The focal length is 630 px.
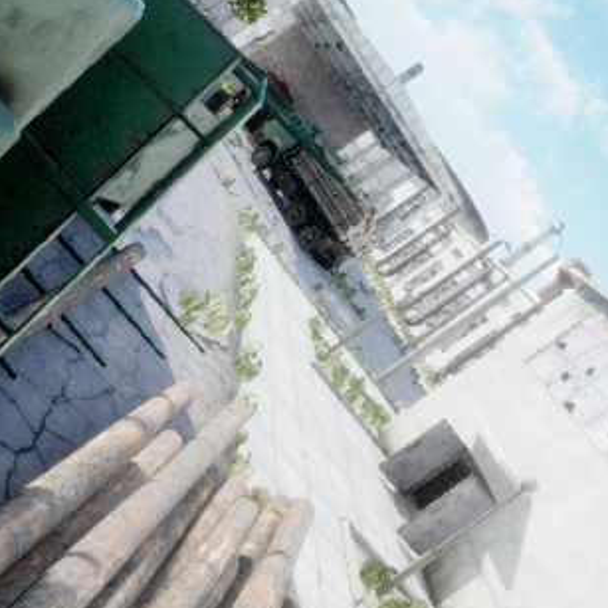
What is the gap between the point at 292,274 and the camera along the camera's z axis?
923 inches

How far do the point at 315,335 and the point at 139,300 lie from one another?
9908 mm

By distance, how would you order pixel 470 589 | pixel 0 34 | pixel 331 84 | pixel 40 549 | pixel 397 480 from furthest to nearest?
pixel 331 84, pixel 397 480, pixel 470 589, pixel 40 549, pixel 0 34

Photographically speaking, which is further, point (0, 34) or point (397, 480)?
point (397, 480)

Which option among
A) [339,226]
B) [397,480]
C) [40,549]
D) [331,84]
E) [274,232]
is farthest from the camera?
[331,84]

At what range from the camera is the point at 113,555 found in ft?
15.9

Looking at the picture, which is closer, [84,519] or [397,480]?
[84,519]

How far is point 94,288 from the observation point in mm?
8364

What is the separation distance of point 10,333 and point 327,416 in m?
11.9

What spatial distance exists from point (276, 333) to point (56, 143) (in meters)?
12.0

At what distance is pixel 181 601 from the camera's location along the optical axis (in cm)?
534

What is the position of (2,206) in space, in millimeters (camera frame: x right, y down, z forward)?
(-2226, -781, 5105)

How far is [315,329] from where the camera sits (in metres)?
21.0

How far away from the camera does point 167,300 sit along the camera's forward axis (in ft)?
37.3

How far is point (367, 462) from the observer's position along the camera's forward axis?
56.2ft

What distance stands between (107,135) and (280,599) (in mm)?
3974

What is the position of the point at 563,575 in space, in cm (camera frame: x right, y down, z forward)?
(528, 534, 1301)

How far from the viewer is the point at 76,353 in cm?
804

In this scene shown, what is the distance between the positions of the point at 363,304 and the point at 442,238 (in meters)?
34.3

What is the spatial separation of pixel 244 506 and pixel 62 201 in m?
3.80

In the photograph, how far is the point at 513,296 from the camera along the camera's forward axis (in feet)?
183

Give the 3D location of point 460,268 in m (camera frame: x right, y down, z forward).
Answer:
(16.21, -3.85, 63.28)

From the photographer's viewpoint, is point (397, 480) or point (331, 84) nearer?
point (397, 480)
